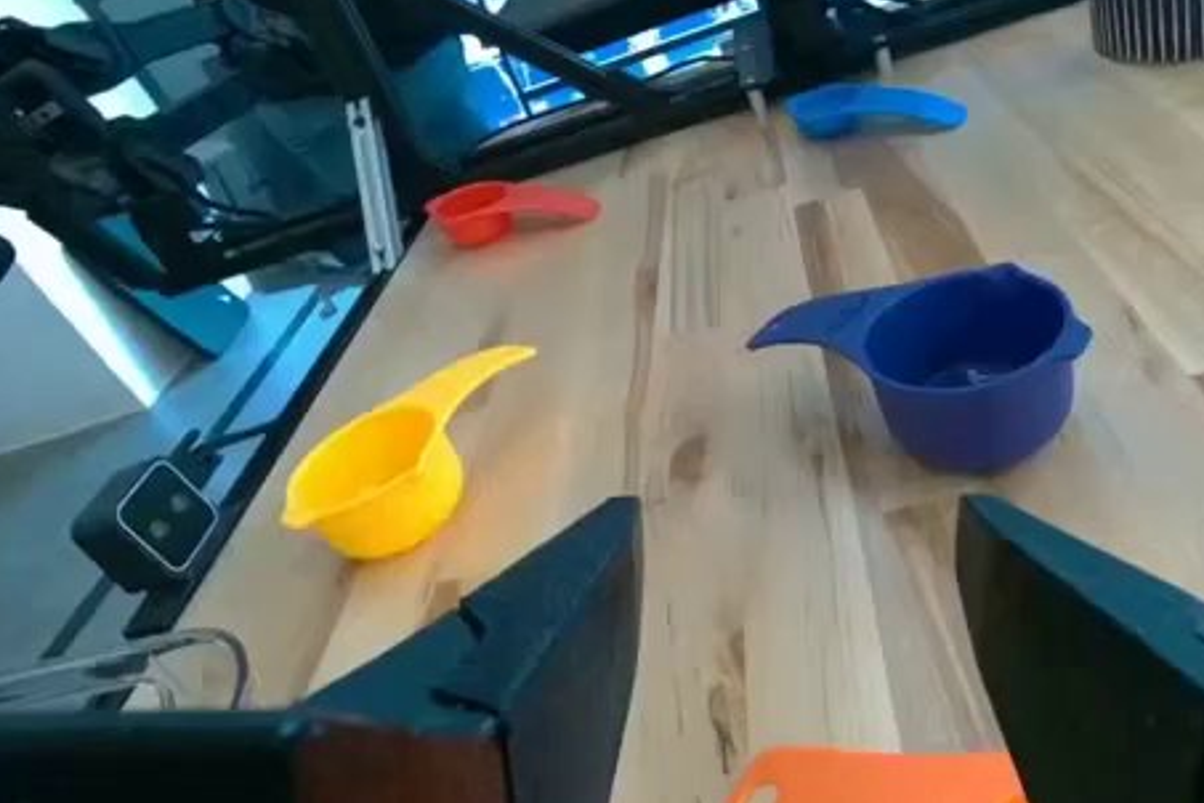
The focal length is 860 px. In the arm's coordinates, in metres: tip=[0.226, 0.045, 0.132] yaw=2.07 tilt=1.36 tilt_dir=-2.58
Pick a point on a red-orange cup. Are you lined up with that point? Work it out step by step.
Red-orange cup: pixel (886, 801)
Spot straight below the gripper: below the image
Error right in the image ≈ -0.008 m
Error up in the image ≈ 0.019 m
Image right, in the arm's axes = (cos(yaw), sin(yaw)) = (cos(2.07), sin(2.07)) = (-0.479, 0.878)
Image up, in the arm's axes = (-sin(yaw), cos(yaw)) = (-0.878, -0.479)
Move = error right × image right + error up × image up = -0.008 × (-0.479, 0.878) + 0.019 × (-0.878, -0.479) = (-0.013, -0.016) m
New position = tip + move = (0.226, 0.045) + (-0.013, -0.016) = (0.213, 0.029) m
Distance to move = √((-0.013)² + (-0.016)²) = 0.021 m
Lined up (within 0.02 m)? 0.021 ≥ 0.02, so no
